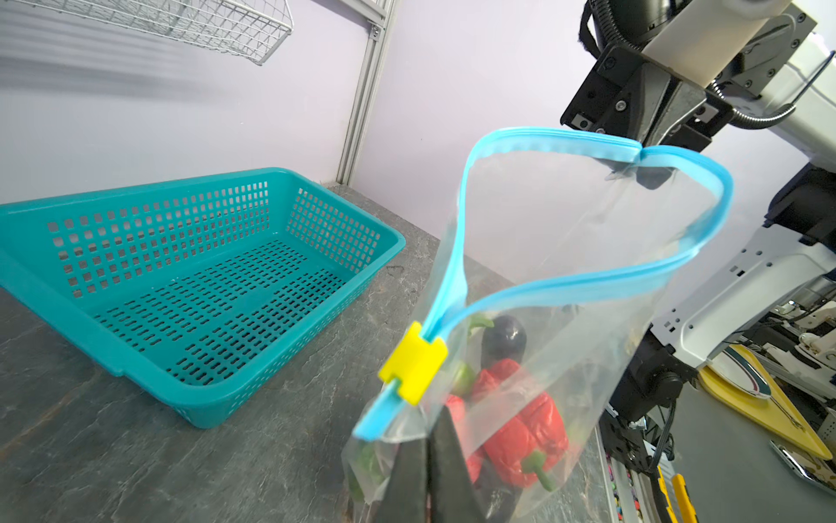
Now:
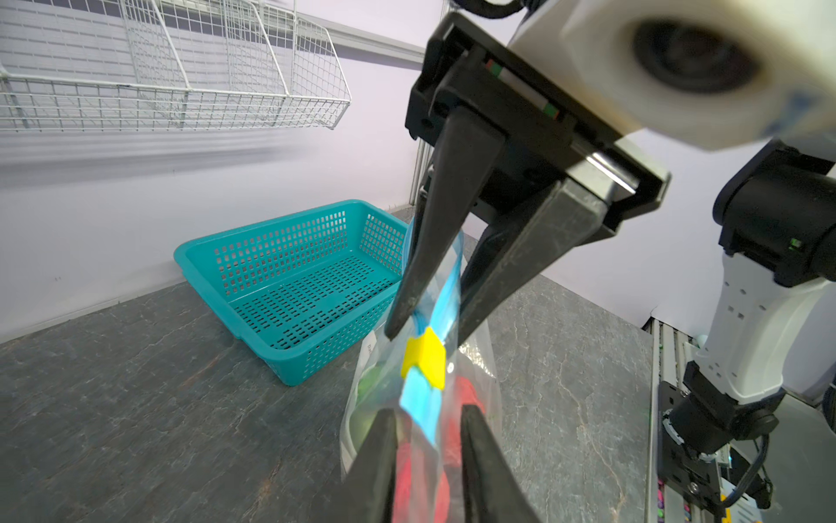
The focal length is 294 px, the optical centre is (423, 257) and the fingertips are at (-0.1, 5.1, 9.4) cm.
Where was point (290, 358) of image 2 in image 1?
[216, 401]
